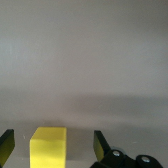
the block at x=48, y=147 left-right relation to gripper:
Left.
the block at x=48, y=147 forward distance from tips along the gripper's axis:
0.7 in.
